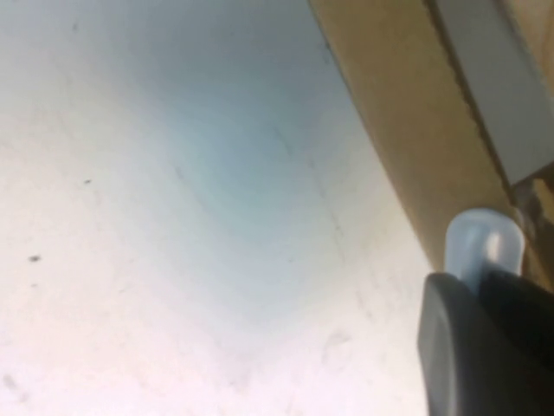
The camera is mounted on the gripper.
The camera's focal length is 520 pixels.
Estimate the camera's range to the spot at (24,259).
=> ~19.5 centimeters
Which is closer: the spot at (144,241), the spot at (347,124)?
=> the spot at (144,241)
Next: the spot at (378,367) or the spot at (195,35), which is closer to the camera?
=> the spot at (195,35)
Please report the distance between the lens and the spot at (171,68).
=> ~24.6 centimeters
At what distance from the camera does the spot at (138,347) appear?
=> ~21.7 centimeters
How far apart are the spot at (378,367) and the spot at (347,124) in real space, point to point?
=> ~14.5 centimeters
